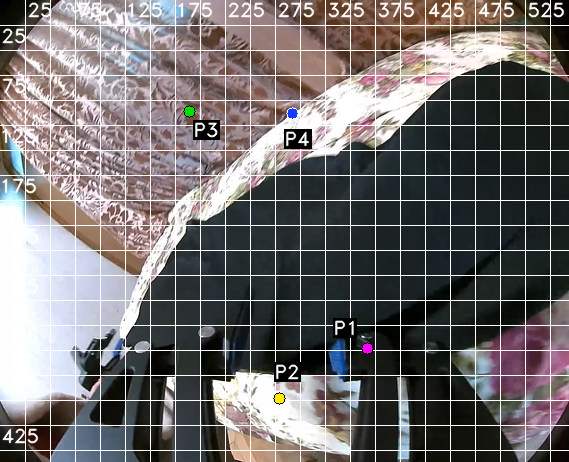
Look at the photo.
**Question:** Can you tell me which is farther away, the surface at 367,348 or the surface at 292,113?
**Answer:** The surface at 292,113.

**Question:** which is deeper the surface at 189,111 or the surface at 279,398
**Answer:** The surface at 189,111.

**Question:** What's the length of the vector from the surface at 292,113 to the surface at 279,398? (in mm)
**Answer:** Roughly 582 millimetres.

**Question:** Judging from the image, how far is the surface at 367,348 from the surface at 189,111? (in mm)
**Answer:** Roughly 652 millimetres.

